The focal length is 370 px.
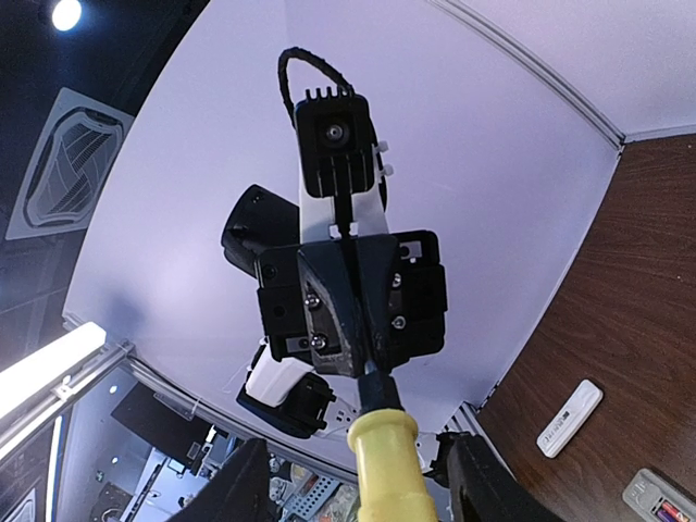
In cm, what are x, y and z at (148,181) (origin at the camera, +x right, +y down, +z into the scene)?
(-41.2, -15.6, 65.5)

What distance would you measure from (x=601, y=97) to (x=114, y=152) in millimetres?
2868

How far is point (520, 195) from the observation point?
28.00 inches

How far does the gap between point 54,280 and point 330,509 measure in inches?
115.64

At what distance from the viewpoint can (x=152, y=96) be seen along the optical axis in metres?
0.631

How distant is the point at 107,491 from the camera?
3.428 meters

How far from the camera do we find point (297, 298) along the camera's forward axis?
19.5 cm

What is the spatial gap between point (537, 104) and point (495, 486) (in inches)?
32.36

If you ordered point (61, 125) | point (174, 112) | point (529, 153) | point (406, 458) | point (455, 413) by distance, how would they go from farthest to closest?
point (61, 125) > point (455, 413) > point (529, 153) > point (174, 112) > point (406, 458)

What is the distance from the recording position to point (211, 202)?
2.202ft

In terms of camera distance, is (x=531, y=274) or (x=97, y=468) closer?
(x=531, y=274)

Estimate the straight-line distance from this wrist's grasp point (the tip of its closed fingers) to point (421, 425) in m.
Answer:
0.780

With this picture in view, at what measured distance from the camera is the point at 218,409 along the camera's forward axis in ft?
2.394

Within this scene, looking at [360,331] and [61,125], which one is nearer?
[360,331]

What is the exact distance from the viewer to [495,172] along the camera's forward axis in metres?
0.701

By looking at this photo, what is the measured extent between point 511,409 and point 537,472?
16.1 centimetres

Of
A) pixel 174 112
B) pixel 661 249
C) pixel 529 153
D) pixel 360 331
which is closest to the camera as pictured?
pixel 360 331

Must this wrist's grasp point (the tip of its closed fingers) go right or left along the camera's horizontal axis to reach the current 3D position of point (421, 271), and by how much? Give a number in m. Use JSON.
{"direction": "right", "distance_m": 0.036}

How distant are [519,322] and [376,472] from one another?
2.501 ft

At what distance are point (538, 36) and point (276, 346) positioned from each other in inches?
29.81

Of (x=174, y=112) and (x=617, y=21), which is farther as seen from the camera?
(x=174, y=112)

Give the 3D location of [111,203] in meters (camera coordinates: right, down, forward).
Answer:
(-0.506, -0.115, 0.654)

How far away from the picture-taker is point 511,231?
0.720 m

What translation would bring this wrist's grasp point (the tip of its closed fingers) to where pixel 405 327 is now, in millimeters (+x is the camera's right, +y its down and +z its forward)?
(25, -19, 93)

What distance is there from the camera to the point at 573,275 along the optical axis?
2.154 feet

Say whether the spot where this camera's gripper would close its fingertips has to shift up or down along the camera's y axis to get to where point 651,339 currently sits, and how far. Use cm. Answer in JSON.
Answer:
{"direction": "down", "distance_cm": 6.4}

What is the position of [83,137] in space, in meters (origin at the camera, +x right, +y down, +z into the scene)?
(-1.754, -0.787, 1.866)
